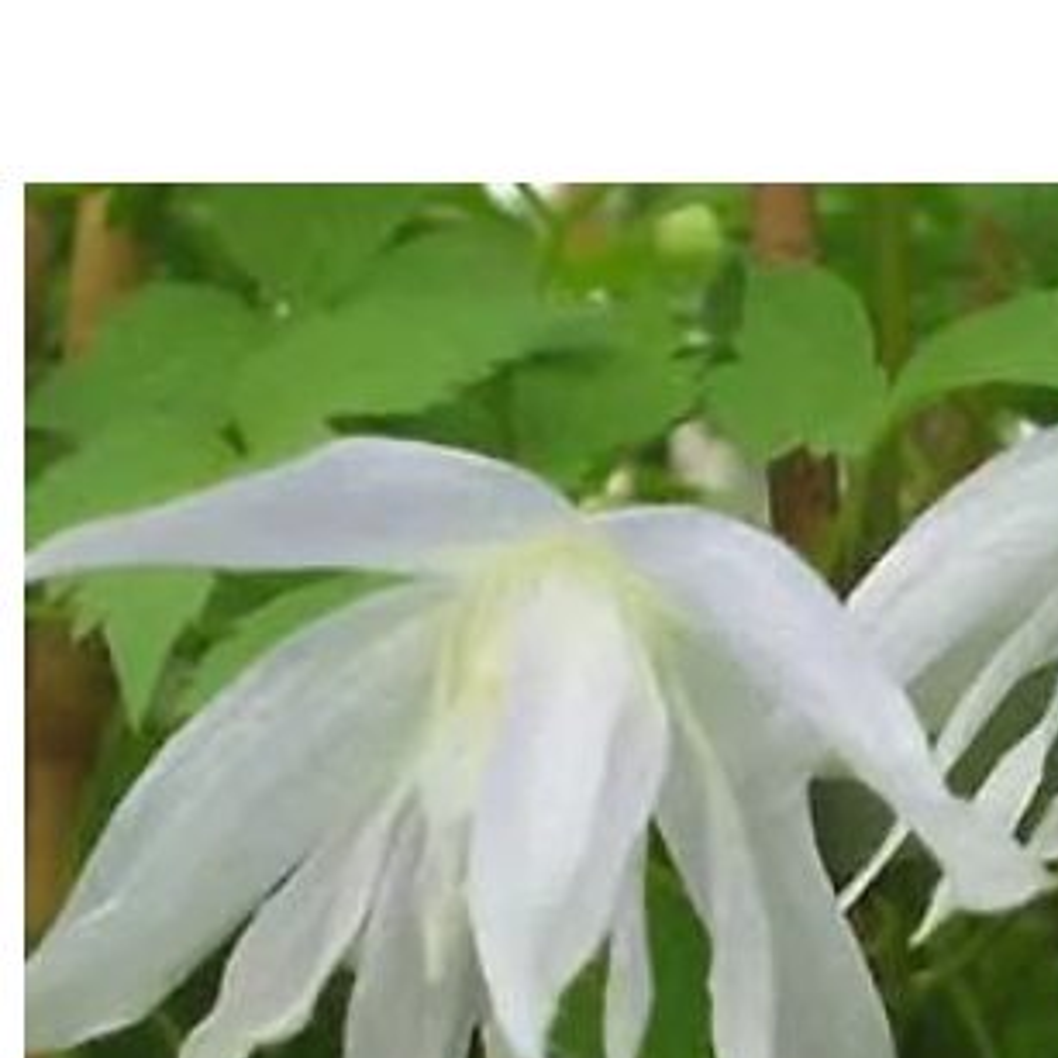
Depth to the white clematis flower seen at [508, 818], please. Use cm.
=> 42.3cm
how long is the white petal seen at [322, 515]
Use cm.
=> 4.2cm
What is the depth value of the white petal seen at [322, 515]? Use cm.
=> 41.7cm
